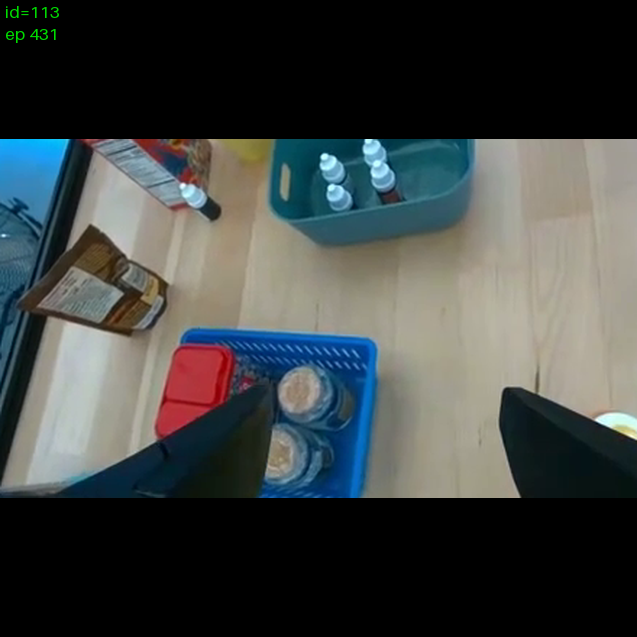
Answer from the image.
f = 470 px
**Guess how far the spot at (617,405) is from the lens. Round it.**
About 28cm.

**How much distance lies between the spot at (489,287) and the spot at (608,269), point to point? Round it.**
About 8cm.

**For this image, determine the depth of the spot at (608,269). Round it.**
About 31cm.

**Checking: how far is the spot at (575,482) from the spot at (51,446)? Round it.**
About 49cm.

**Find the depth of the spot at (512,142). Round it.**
About 37cm.

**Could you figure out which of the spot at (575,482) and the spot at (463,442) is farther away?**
The spot at (463,442).

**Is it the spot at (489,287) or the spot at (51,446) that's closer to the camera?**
The spot at (489,287).

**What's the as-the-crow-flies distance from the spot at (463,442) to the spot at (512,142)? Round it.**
About 24cm.

